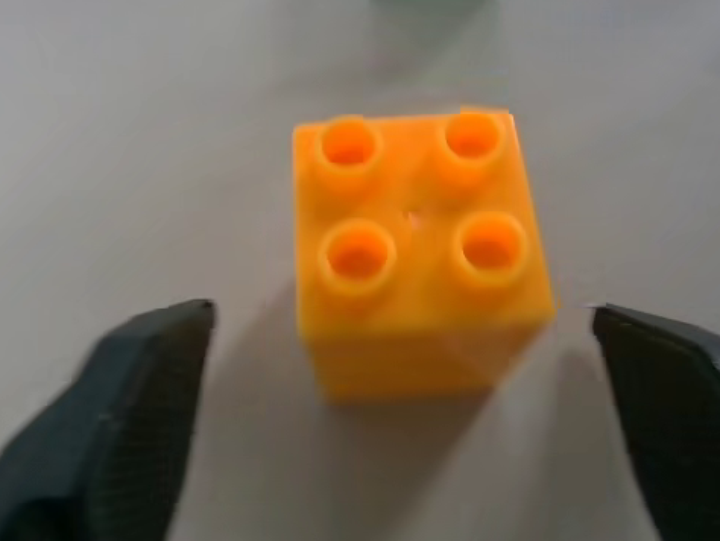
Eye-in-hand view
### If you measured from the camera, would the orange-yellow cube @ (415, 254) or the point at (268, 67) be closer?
orange-yellow cube @ (415, 254)

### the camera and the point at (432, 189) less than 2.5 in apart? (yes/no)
no

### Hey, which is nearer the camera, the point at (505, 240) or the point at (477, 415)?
point at (505, 240)

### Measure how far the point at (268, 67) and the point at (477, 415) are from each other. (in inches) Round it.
4

